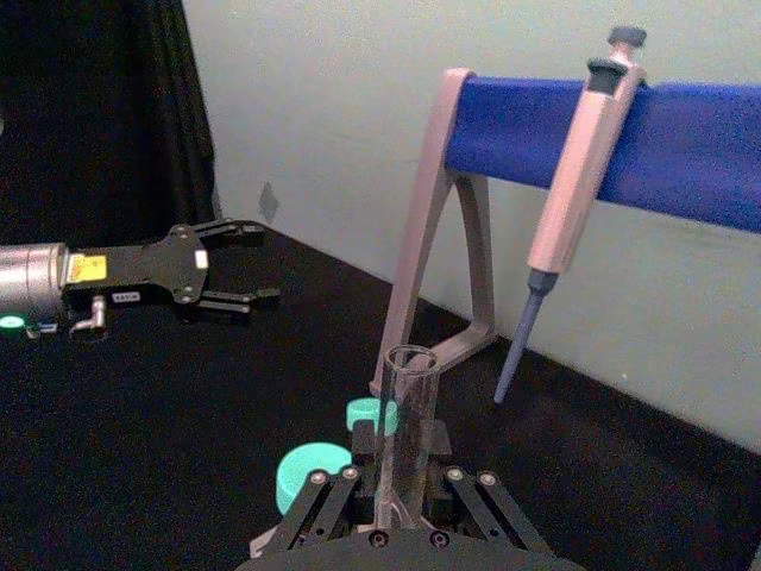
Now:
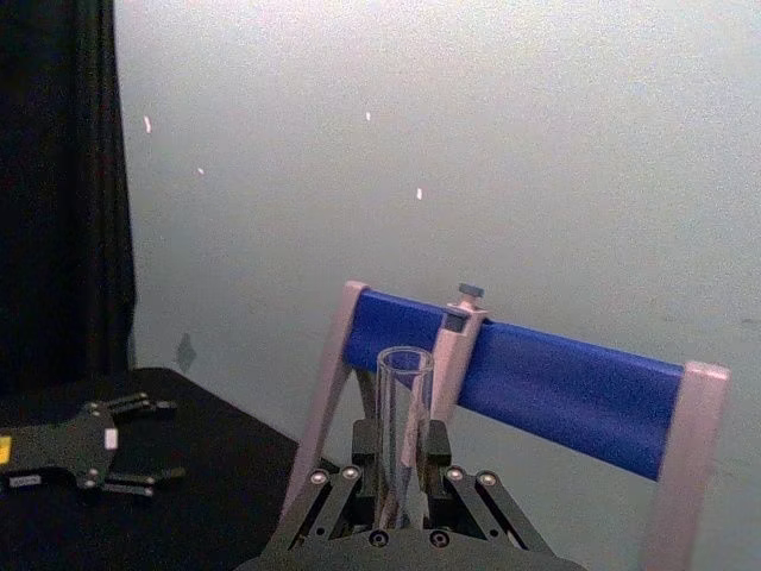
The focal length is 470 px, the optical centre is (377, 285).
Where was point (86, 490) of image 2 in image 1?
[183, 305]
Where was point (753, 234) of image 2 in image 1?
out of view
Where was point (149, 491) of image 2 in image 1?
[245, 309]
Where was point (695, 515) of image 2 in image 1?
out of view
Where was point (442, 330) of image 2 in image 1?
[586, 93]
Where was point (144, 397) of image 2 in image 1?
[229, 223]
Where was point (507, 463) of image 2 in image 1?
[636, 286]
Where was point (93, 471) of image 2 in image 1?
[188, 288]
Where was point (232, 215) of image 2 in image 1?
[301, 35]
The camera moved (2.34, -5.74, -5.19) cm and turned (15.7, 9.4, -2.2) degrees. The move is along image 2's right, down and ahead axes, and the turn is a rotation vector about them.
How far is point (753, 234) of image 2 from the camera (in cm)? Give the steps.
Same point in image 1: out of view, so can't triangulate
Estimated depth ~ 33.1 cm
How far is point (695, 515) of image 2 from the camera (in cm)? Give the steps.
Same point in image 1: out of view, so can't triangulate
Estimated depth ~ 24.9 cm
